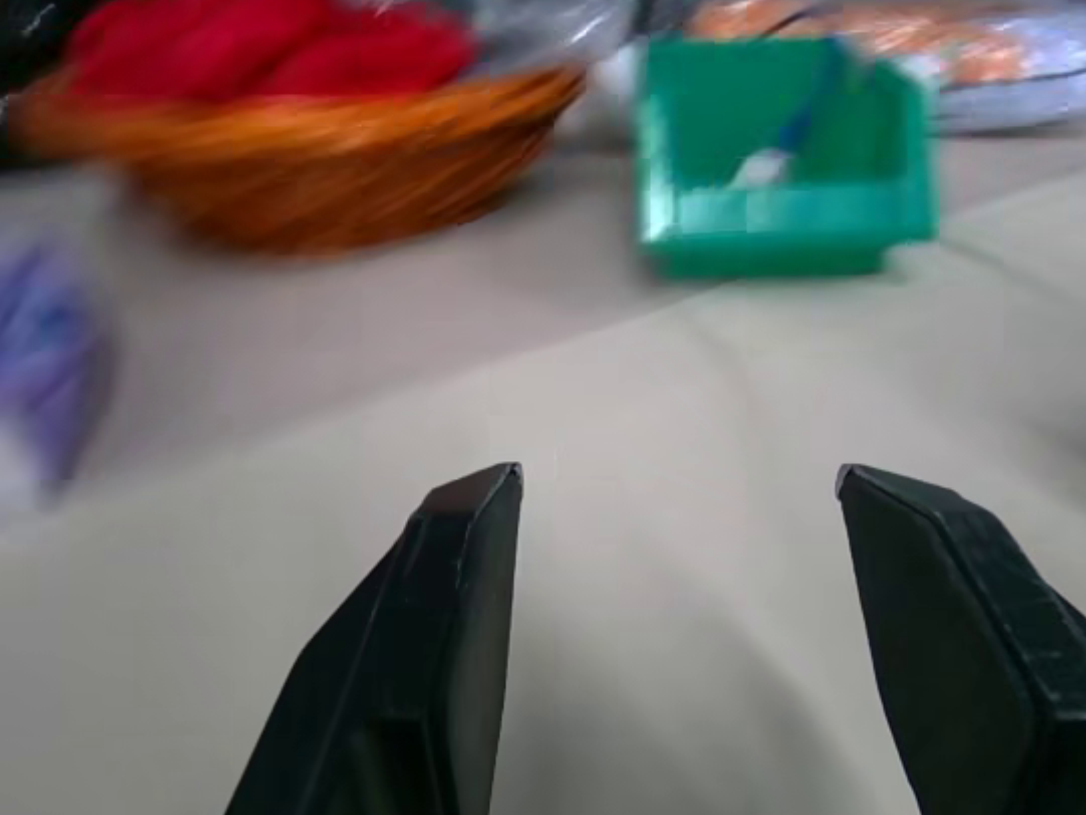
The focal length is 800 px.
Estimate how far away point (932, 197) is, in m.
0.322
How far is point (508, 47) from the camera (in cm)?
37.5
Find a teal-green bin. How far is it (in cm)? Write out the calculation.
Pixel: (880, 187)
Edges: (639, 158), (928, 158)
Apparent size = 928 - 639 = 289 px
Physical size ~ 12.0 cm
Distance = focal length * physical size / apparent size = 800 * 12.0 / 289 = 33.2 cm
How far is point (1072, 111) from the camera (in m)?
0.491
